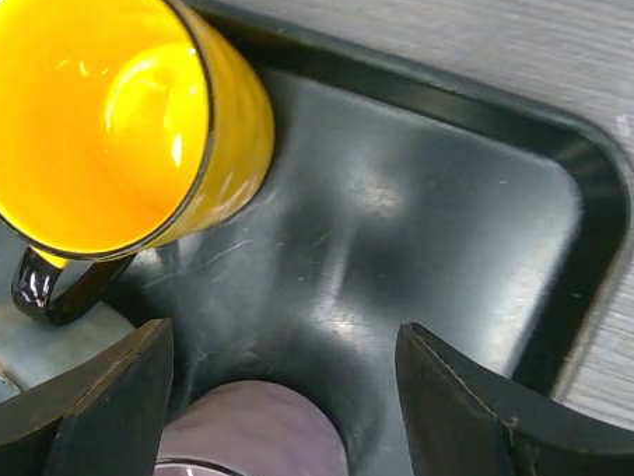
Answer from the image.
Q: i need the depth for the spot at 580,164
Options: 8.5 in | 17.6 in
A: 8.5 in
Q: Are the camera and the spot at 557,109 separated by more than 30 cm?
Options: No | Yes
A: No
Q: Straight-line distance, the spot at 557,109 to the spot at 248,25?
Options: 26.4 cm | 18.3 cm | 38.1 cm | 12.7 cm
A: 12.7 cm
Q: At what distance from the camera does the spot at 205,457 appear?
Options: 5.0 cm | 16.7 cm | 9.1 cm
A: 16.7 cm
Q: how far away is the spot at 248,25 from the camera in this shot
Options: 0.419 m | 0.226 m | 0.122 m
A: 0.226 m
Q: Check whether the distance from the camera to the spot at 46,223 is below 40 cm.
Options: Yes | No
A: Yes
